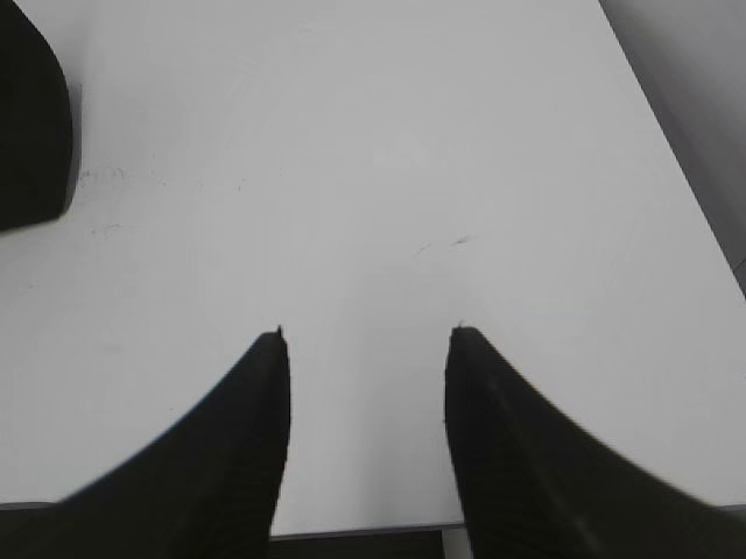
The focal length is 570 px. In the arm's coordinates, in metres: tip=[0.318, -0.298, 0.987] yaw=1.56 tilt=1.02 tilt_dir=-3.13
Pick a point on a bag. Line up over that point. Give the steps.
Bag: pixel (29, 128)
Going straight down, the gripper lands at: (380, 534)
Gap right in the picture ≈ -0.225 m
Gap up in the picture ≈ 0.243 m
Picture right, in the arm's axes = (cos(yaw), sin(yaw)) = (cos(1.56), sin(1.56)) = (0.011, 1.000)
Picture up, in the arm's axes = (-sin(yaw), cos(yaw)) = (-1.000, 0.011)
Move = gap right · picture right + gap up · picture up = -0.225 · (0.011, 1.000) + 0.243 · (-1.000, 0.011) = (-0.245, -0.222) m
New position = tip + move = (0.318, -0.298) + (-0.245, -0.222) = (0.073, -0.520) m
Distance to move = √((-0.245)² + (-0.222)²) = 0.331 m
Lined up already (within 0.02 m)? 0.331 ≥ 0.02, so no
